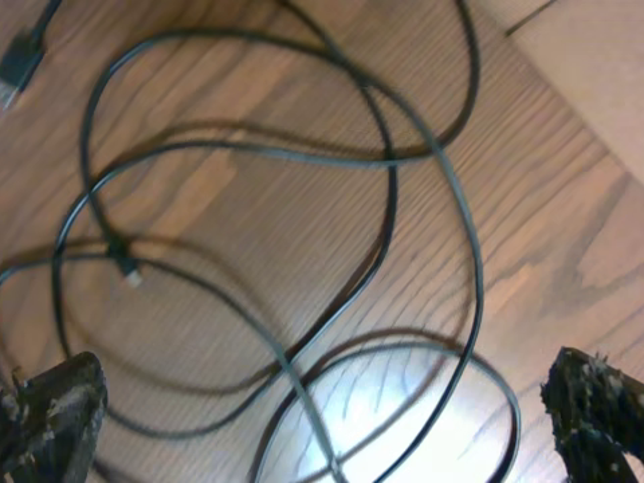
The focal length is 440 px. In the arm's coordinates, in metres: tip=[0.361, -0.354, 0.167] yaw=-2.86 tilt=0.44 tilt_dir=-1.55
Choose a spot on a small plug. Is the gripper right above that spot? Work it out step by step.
Small plug: pixel (24, 54)
Spot straight below the gripper: (288, 295)
Offset right in the image ~ -0.148 m
Offset up in the image ~ 0.139 m
Image right, in the arm's axes = (cos(yaw), sin(yaw)) = (cos(-2.86), sin(-2.86)) = (-0.961, -0.278)
Image up, in the arm's axes = (-sin(yaw), cos(yaw)) = (0.278, -0.961)
Move = offset right * image right + offset up * image up = -0.148 * (-0.961, -0.278) + 0.139 * (0.278, -0.961) = (0.181, -0.092) m
Target = tip + move = (0.361, -0.354) + (0.181, -0.092) = (0.542, -0.446) m
Distance to move = sqrt(0.181**2 + (-0.092)**2) = 0.203 m
Lined up (within 0.02 m)? 0.203 >= 0.02, so no
